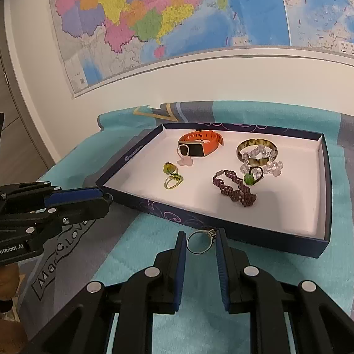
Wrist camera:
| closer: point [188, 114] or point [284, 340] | point [284, 340] |
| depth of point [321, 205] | 160 millimeters |
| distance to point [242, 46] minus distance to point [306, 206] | 102 millimeters |
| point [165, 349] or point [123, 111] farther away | point [123, 111] |
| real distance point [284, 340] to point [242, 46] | 384 millimeters |
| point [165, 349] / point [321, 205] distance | 208 millimeters |
